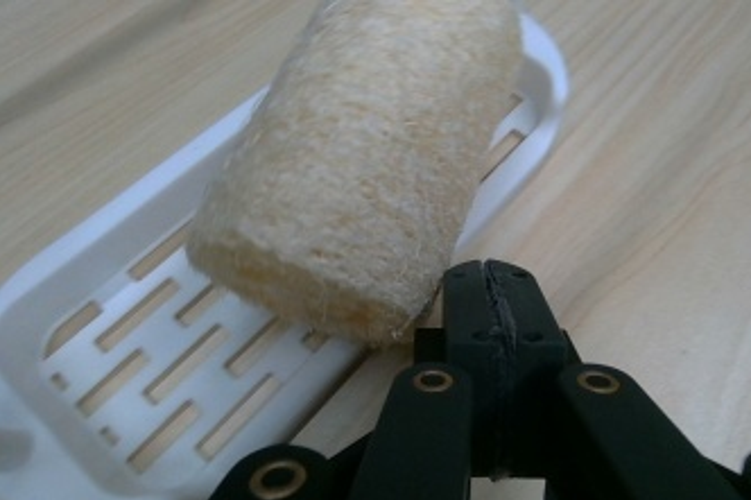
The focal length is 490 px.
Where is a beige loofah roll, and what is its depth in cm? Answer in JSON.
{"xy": [326, 227], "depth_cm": 8.4}
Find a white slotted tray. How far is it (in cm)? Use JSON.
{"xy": [136, 378], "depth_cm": 11.2}
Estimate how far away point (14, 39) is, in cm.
15.1
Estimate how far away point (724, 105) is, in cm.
15.7
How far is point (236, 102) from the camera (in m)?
0.146
